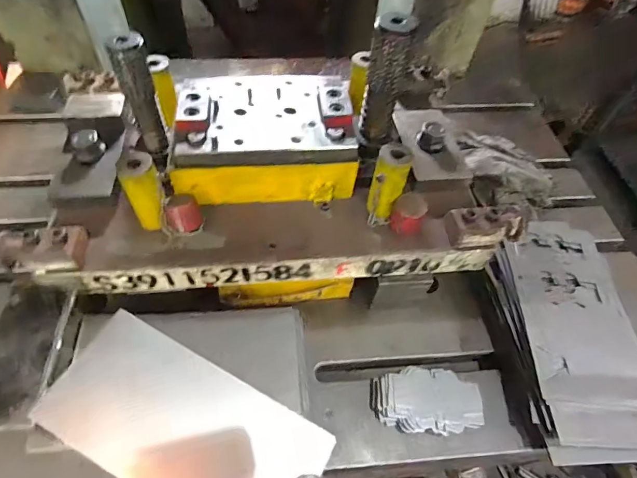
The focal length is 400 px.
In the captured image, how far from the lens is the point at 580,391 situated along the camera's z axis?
1.606 feet

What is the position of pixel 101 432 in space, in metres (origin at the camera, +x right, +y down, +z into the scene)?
(-0.188, 0.167, 0.333)

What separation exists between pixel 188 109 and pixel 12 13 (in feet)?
1.922

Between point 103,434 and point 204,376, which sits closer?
point 103,434

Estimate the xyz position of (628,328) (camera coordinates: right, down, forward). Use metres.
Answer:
(0.415, 0.120, 0.551)

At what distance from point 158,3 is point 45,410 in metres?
1.613

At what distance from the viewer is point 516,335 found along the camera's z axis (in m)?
0.550

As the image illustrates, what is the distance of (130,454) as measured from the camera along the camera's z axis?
0.332m

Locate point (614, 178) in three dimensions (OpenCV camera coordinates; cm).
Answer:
(164.6, -33.8, 230.6)

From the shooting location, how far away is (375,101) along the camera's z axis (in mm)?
542

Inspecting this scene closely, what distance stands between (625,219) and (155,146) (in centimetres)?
274.0

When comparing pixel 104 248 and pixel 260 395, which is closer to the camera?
pixel 260 395

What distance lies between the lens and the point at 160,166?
1.615ft

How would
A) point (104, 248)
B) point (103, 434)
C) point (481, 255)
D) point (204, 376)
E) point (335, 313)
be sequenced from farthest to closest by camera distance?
point (335, 313) → point (481, 255) → point (104, 248) → point (204, 376) → point (103, 434)

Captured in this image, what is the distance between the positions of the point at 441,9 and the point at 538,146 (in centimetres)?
37.3

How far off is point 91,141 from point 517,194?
68.7cm

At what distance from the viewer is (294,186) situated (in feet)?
1.725

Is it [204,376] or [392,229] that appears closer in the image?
[204,376]

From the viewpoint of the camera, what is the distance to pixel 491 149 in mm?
749

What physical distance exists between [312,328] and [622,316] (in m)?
0.423

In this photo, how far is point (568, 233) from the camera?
2.090 ft

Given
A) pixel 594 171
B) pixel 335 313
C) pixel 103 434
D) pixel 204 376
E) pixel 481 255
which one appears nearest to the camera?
pixel 103 434

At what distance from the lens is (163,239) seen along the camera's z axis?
488 mm
